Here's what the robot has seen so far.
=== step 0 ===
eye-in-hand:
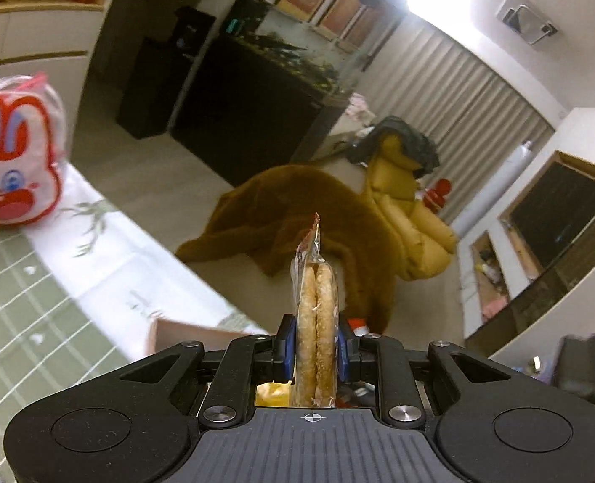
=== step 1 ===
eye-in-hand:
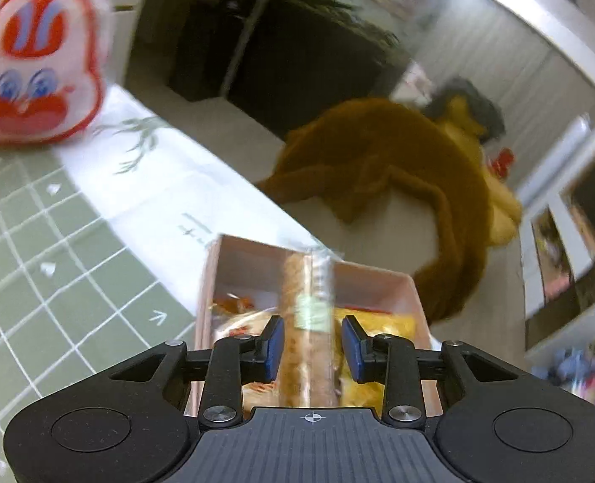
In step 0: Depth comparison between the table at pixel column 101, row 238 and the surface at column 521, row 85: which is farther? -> It would be the surface at column 521, row 85.
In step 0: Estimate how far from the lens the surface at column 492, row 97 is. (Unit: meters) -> 3.44m or so.
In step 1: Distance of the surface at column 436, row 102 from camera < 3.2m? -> yes
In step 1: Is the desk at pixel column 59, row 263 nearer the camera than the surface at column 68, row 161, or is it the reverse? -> The desk at pixel column 59, row 263 is closest.
